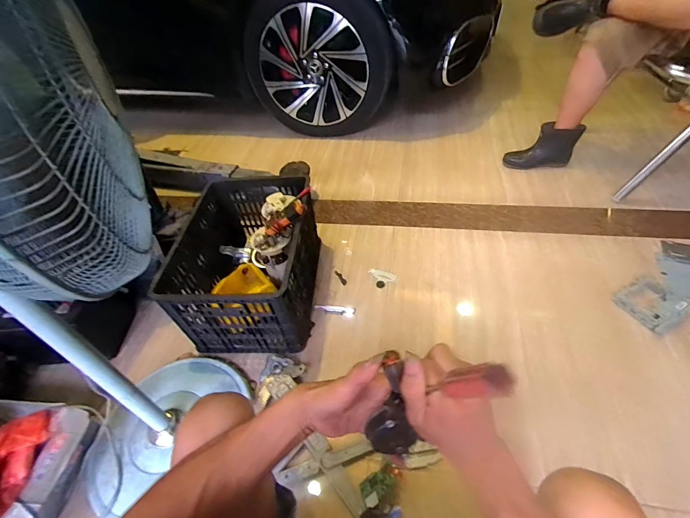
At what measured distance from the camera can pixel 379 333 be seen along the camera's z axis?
0.98 m

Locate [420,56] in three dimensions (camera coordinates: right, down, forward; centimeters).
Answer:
(33.5, -89.7, 155.3)

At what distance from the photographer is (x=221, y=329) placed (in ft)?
2.94

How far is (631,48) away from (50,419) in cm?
180.8

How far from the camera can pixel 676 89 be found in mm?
1450

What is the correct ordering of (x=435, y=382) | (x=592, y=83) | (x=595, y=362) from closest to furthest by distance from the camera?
(x=435, y=382), (x=595, y=362), (x=592, y=83)

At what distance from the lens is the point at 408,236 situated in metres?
1.22

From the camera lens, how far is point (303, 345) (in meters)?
0.97

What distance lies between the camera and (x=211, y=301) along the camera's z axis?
789 mm

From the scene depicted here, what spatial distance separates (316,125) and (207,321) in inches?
45.06

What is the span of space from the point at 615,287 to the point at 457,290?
456mm

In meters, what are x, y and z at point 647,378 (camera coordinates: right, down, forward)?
(0.716, 0.284, 0.831)

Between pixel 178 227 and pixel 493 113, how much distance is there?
1536mm

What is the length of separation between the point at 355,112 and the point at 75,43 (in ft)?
4.76

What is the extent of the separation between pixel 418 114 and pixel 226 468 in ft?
5.71

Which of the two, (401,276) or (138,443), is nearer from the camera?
(138,443)

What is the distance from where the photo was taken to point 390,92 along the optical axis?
157.5 centimetres

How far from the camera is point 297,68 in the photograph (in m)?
1.55

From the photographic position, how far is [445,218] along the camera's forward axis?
4.142 ft

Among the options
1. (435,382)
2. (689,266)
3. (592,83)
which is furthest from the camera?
(592,83)

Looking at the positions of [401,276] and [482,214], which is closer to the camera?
[401,276]

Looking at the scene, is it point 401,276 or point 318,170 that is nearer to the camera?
point 401,276

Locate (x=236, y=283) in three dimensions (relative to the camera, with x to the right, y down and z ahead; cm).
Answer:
(-33.4, 7.7, 108.1)
